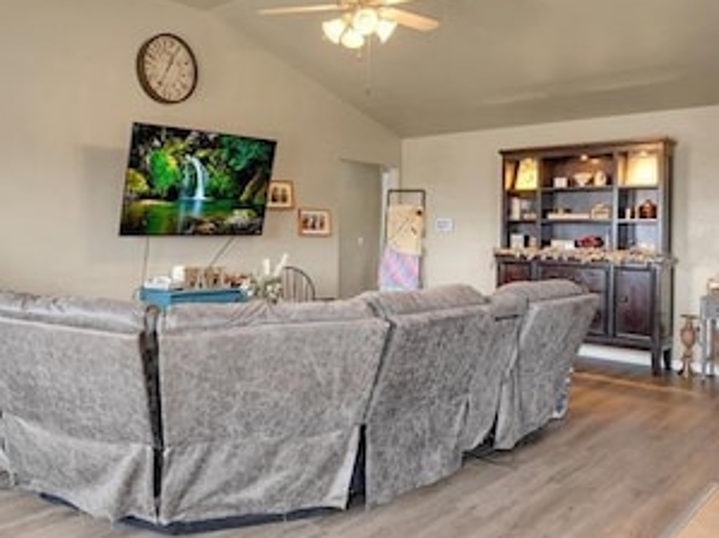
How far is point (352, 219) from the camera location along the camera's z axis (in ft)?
27.0

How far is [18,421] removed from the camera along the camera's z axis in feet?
10.0

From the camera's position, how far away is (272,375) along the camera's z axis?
2.92 metres

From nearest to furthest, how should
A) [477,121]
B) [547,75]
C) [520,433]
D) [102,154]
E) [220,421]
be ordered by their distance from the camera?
1. [220,421]
2. [520,433]
3. [102,154]
4. [547,75]
5. [477,121]

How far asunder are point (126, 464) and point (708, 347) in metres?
5.79

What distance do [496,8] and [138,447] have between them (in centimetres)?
438

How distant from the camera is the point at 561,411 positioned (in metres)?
5.00

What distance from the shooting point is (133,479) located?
9.34 feet

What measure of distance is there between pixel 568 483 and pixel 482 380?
657mm

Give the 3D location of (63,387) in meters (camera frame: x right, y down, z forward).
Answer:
(-1.26, 0.51, 2.80)

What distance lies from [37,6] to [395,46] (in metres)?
3.22

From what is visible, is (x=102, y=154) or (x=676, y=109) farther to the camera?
(x=676, y=109)

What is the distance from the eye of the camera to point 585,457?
436cm

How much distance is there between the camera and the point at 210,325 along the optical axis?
2773mm

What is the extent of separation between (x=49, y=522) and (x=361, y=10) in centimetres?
312

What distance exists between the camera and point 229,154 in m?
6.33

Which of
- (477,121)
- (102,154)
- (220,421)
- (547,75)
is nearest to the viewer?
(220,421)

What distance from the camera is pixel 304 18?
20.4 ft

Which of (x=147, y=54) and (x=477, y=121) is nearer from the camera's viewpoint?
(x=147, y=54)

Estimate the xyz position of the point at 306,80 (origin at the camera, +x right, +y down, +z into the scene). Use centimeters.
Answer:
(-59, -201, 728)

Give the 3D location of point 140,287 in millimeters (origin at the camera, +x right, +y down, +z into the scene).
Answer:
(-1924, 158, 5816)

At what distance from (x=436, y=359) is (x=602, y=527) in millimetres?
999

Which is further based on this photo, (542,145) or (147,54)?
(542,145)
